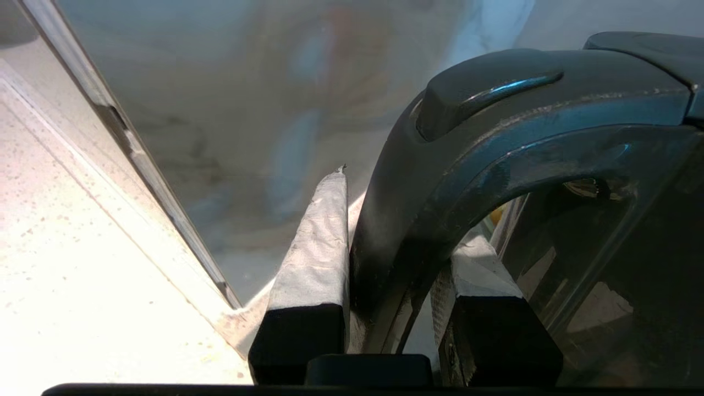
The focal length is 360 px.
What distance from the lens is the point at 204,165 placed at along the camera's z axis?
138 millimetres

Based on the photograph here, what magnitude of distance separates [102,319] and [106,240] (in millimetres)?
68

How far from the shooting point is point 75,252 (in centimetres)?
28.3

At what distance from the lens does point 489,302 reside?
0.264 ft

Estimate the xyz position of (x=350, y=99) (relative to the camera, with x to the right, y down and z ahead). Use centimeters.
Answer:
(-0.1, -5.7, 19.9)

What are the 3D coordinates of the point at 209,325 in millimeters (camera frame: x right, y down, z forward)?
(-111, 95, 275)

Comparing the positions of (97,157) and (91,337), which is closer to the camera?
(91,337)

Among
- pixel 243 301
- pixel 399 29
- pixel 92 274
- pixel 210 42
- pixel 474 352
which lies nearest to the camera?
pixel 474 352

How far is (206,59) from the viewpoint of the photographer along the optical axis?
0.11 meters

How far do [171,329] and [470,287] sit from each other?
26.0 cm

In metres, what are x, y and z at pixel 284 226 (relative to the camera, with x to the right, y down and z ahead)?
(-0.042, 0.015, 0.221)

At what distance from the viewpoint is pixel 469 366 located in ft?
0.23

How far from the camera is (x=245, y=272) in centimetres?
21.5

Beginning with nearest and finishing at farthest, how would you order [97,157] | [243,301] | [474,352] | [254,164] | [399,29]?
[474,352]
[254,164]
[399,29]
[243,301]
[97,157]

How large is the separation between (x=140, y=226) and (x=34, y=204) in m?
0.09

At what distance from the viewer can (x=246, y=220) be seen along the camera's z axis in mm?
183

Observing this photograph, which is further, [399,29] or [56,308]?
[56,308]

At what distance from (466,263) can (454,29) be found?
22.3 centimetres

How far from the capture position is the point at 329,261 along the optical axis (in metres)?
0.09

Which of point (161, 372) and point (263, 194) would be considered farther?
point (161, 372)

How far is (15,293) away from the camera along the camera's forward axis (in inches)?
10.24

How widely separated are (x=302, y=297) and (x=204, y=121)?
0.08 metres
